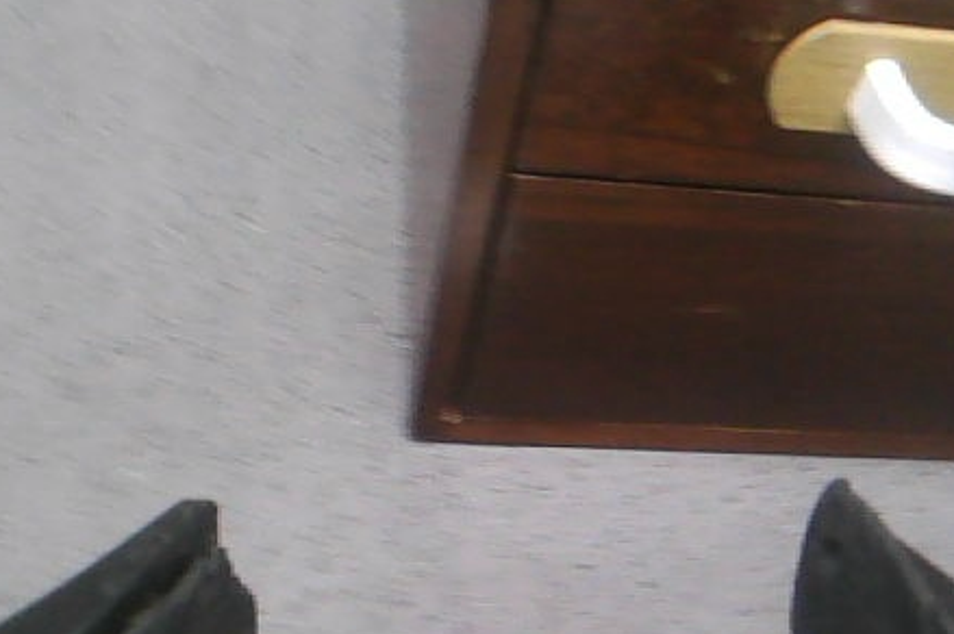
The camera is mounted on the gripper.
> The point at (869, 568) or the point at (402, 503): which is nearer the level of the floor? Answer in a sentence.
Of the point at (869, 568) and the point at (402, 503), the point at (402, 503) is lower.
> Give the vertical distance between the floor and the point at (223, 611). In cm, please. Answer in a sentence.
Relative to the floor, the height of the point at (223, 611) is 18 centimetres.
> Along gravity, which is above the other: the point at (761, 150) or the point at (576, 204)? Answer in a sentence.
Of the point at (761, 150) and the point at (576, 204), the point at (761, 150) is higher.
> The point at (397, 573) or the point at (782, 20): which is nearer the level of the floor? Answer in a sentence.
Of the point at (397, 573) and the point at (782, 20), the point at (397, 573) is lower.
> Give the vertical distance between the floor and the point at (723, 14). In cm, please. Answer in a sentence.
Relative to the floor, the height of the point at (723, 14) is 16 centimetres.
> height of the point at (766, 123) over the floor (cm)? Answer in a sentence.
The point at (766, 123) is 14 centimetres above the floor.
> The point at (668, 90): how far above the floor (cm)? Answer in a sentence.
Measured up from the floor, the point at (668, 90) is at 14 centimetres.
